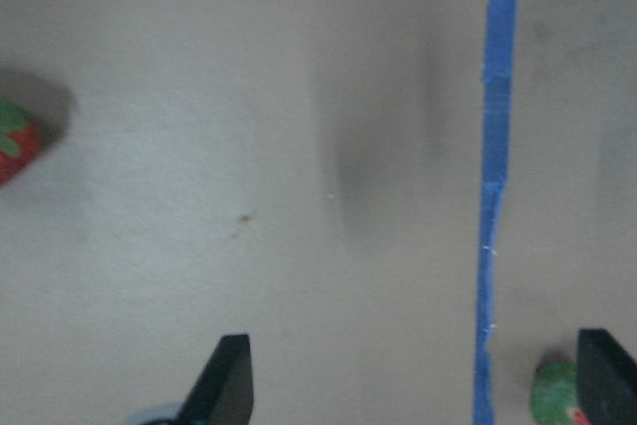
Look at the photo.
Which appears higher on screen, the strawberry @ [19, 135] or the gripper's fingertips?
The strawberry @ [19, 135].
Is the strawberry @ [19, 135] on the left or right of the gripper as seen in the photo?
Left.
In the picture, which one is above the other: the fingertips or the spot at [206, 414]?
The fingertips.
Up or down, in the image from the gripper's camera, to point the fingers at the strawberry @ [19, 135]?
Up.
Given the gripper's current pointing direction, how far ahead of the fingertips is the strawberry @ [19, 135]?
About 0.4 inches.
